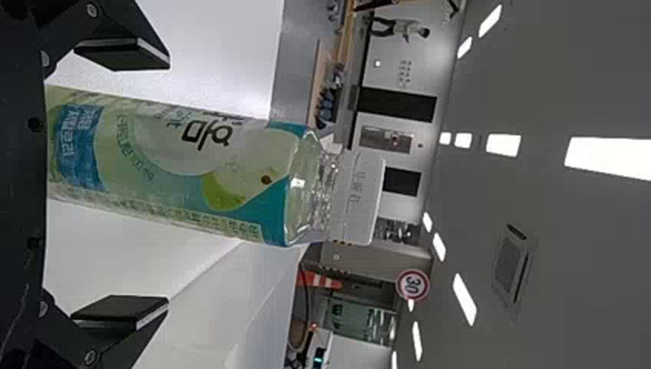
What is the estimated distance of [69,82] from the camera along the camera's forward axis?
0.196 m

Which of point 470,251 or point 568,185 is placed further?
point 470,251

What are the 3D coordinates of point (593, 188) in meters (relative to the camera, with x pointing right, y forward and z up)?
(2.157, 2.653, -0.041)

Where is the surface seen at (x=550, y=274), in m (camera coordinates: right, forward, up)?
(2.038, 2.990, -0.828)

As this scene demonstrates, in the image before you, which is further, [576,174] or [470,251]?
[470,251]

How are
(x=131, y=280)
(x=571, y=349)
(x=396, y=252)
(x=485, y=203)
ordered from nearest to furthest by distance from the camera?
(x=131, y=280), (x=571, y=349), (x=485, y=203), (x=396, y=252)

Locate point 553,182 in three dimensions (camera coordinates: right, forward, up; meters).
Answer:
(2.219, 3.214, 0.011)

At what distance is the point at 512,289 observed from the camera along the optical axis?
3.606 metres

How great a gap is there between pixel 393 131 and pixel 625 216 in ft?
21.218

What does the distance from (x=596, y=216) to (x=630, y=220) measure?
325mm

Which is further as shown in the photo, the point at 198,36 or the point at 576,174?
the point at 576,174

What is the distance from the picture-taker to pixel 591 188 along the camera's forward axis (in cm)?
266.6

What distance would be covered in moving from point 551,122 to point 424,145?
4955mm

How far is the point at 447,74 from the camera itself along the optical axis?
26.342 feet

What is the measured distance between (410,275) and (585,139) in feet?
8.685

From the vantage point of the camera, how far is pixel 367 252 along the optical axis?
7.437 meters

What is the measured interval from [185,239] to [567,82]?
13.388 ft

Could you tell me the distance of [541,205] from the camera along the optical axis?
335.9cm

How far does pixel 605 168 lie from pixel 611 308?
1025 millimetres

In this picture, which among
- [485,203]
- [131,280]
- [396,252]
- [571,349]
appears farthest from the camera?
[396,252]

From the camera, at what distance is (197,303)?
35.4 centimetres

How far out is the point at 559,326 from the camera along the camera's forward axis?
8.967 feet

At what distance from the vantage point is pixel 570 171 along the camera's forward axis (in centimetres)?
299.7
